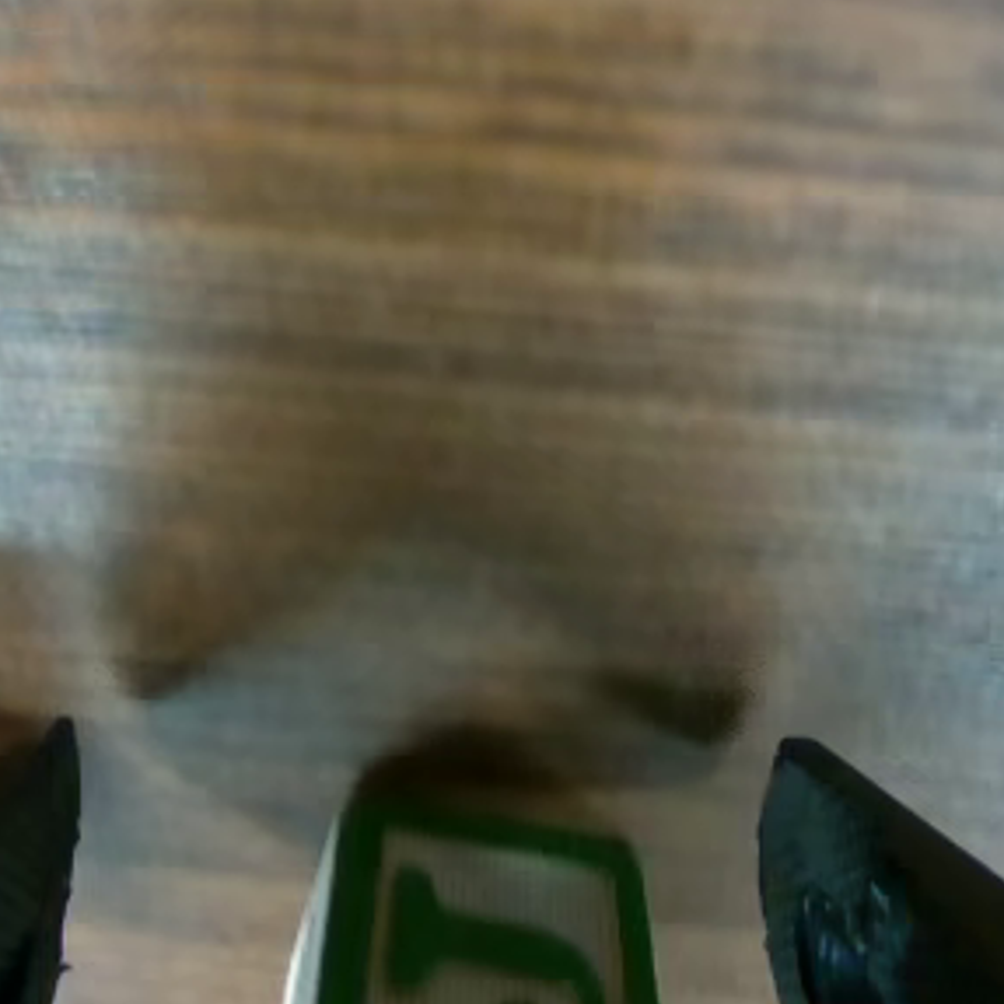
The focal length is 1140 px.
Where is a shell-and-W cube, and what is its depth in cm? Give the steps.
Location: (481, 914)
Edge pixels: (313, 904), (645, 904)
Span in the image = 645 − 313 = 332 px
Actual span ≈ 3.0 cm
Distance from the camera = focal length × actual span ÷ span in the image = 1140 × 3.0 ÷ 332 = 10.3 cm
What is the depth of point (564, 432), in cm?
8.4
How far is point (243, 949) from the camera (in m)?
0.124
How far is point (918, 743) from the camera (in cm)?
9.9
